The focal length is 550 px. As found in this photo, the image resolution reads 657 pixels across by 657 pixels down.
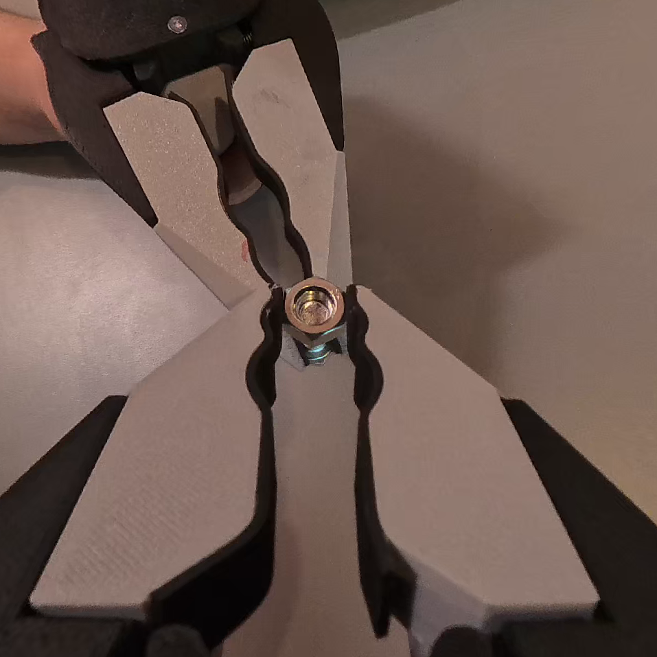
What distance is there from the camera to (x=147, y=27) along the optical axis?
17.4 centimetres

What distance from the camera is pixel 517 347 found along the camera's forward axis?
26.8 cm

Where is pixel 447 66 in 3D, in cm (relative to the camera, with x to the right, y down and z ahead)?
(6.3, -14.0, 30.3)

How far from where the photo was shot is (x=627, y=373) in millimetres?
260

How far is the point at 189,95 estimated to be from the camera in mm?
204

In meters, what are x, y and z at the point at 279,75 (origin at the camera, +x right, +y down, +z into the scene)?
(-0.016, -0.080, 0.179)

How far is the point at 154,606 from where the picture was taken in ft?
0.20

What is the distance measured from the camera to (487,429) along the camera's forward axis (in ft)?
0.29

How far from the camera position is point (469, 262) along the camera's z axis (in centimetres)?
27.9

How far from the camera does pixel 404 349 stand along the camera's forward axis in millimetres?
108

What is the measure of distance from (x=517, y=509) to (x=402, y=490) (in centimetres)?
1.6

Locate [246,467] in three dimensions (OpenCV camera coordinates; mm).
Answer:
(-12, 21, 81)

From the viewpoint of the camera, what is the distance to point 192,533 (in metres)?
0.07
